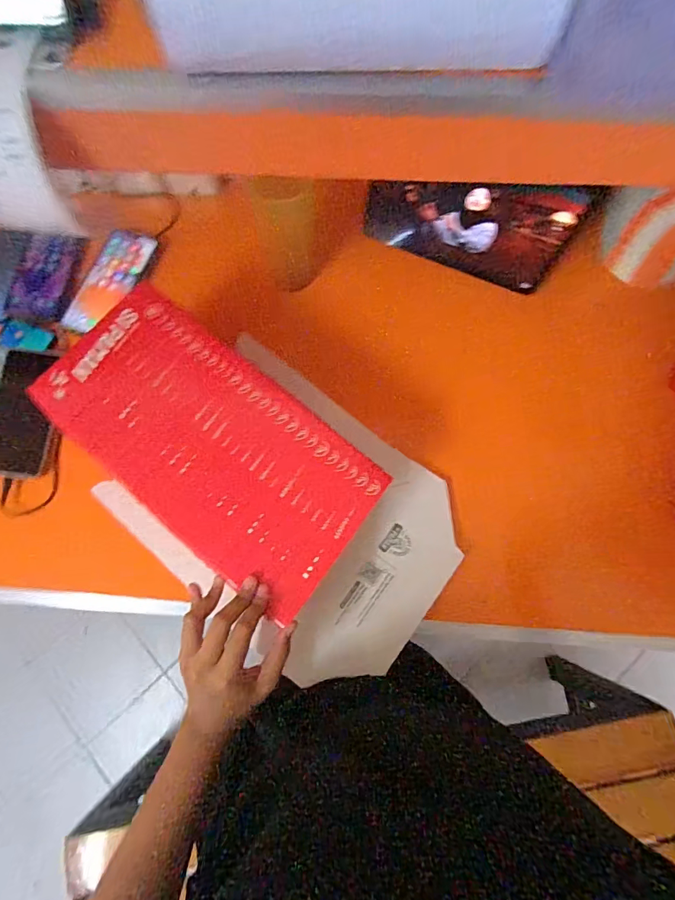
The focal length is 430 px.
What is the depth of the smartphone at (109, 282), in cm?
61.2
